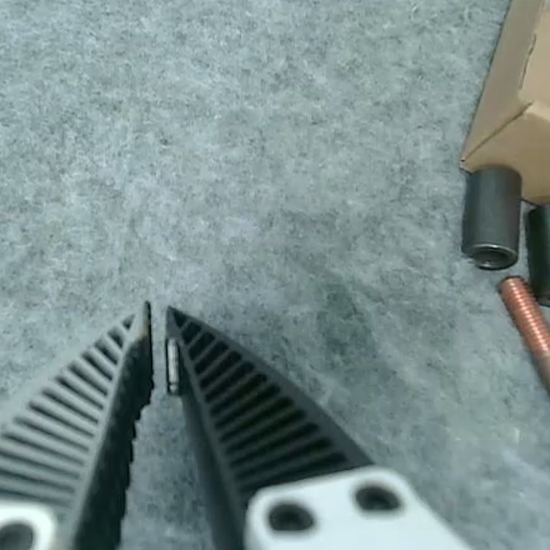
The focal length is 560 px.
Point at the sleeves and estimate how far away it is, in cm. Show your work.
Location: (494, 218)
Endpoints: (489, 269), (493, 165)
Span in pixels = sqrt((493 - 489)**2 + (269 - 165)**2) = 104 px
True span ~ 3.8 cm
Distance = focal length * true span / span in pixels = 560 * 3.8 / 104 = 20.5 cm
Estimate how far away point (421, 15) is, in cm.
24.9
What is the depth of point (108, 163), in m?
0.20
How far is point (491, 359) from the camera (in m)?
0.19
